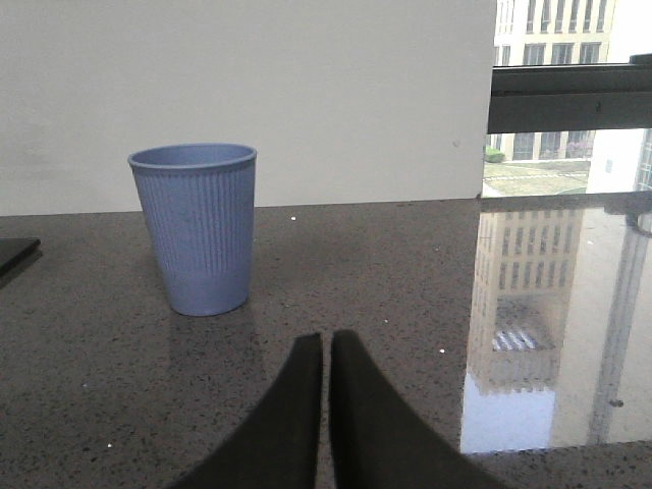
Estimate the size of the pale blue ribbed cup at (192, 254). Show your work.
True size ≈ 12.3 cm
Edge pixels: (192, 145), (192, 315)
Size in pixels = 315 - 145 = 170 px
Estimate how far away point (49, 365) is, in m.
0.29
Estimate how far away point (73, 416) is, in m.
0.25
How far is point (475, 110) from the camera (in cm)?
56.4
